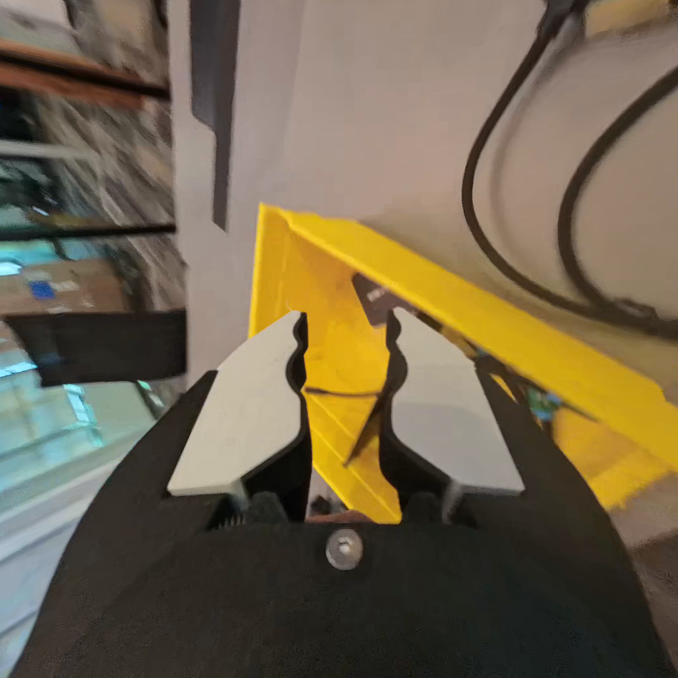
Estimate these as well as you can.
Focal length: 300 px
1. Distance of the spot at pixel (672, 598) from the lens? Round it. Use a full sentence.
The camera is separated from the spot at pixel (672, 598) by 81 cm.
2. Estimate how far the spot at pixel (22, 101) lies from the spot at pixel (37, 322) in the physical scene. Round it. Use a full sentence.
The distance separating the spot at pixel (37, 322) and the spot at pixel (22, 101) is roughly 652 cm.
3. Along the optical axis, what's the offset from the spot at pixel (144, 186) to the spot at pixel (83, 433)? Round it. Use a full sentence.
The front-to-back separation from the spot at pixel (144, 186) back to the spot at pixel (83, 433) is 201 cm.
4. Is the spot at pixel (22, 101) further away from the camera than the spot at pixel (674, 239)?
yes
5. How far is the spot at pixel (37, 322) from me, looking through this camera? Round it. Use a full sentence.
The camera is separated from the spot at pixel (37, 322) by 82 cm.
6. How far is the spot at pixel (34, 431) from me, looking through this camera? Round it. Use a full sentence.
The camera sees the spot at pixel (34, 431) at a depth of 440 cm.
